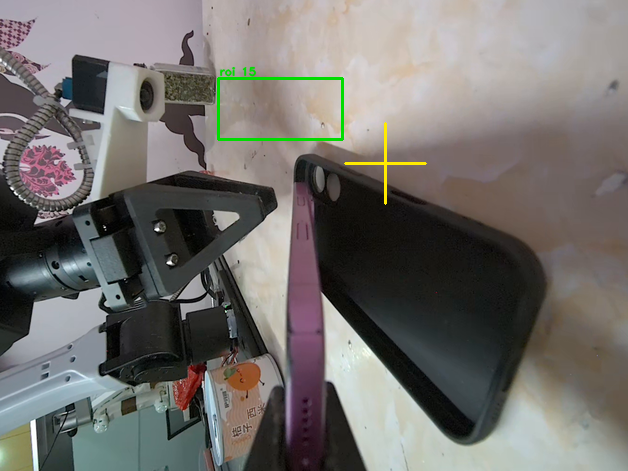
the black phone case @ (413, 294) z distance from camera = 14 centimetres.
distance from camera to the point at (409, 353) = 14 centimetres.
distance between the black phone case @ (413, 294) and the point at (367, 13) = 12 centimetres.
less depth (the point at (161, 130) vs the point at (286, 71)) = The point at (286, 71).
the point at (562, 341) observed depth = 9 centimetres.
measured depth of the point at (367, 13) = 14 centimetres.
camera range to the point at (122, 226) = 19 centimetres.
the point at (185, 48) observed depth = 56 centimetres.
